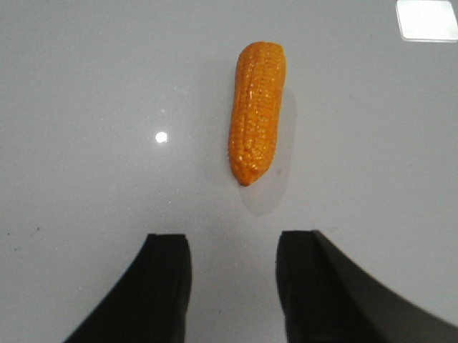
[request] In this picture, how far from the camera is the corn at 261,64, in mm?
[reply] approximately 296 mm
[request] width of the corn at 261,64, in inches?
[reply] approximately 1.5 in
